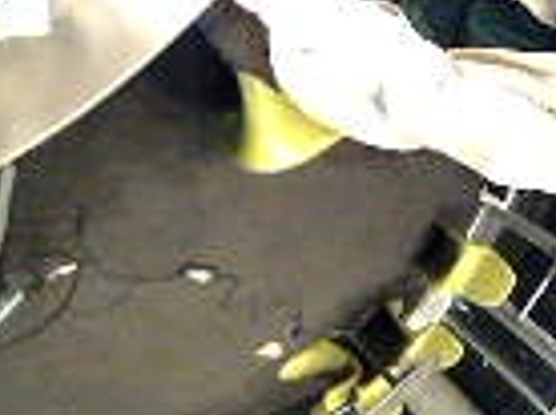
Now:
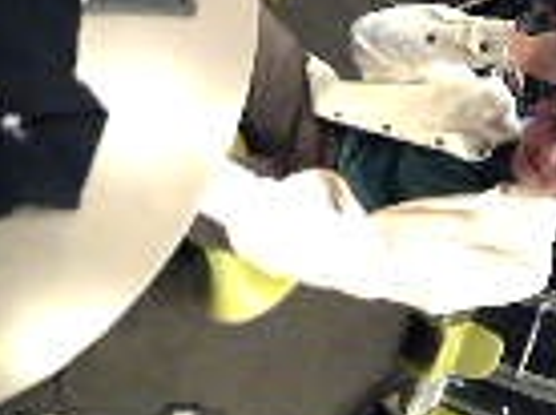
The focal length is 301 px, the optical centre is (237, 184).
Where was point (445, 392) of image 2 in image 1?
[447, 312]
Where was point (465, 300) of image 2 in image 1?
[523, 168]
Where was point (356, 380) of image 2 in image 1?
[368, 276]
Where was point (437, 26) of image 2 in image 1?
out of view
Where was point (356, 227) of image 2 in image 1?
[420, 47]
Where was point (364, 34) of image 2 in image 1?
out of view
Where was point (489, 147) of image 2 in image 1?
out of view
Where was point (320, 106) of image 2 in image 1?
out of view
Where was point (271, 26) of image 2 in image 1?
out of view
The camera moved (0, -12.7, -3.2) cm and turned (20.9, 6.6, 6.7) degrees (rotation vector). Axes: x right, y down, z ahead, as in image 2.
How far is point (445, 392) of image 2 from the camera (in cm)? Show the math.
Same point in image 1: (447, 312)
Lens distortion: too large to triangulate
Estimated depth ≈ 250.8 cm
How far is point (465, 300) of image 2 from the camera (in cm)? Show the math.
Same point in image 1: (523, 168)
Lens distortion: too large to triangulate
Estimated depth ≈ 39.4 cm
